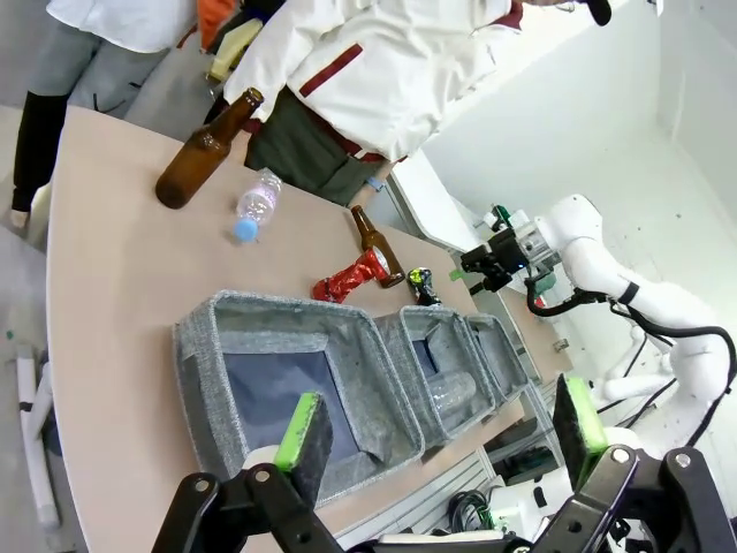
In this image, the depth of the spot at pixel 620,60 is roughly one hundred seventy centimetres.
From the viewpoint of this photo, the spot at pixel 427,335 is eighty-five centimetres away.
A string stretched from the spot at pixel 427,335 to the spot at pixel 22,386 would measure one hundred four centimetres.
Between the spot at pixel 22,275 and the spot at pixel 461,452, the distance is one hundred twenty-seven centimetres.
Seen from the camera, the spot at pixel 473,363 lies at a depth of eighty-four centimetres.
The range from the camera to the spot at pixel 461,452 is seventy-eight centimetres.
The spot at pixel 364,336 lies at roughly fifty-eight centimetres from the camera.
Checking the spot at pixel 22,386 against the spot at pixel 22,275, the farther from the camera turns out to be the spot at pixel 22,275.
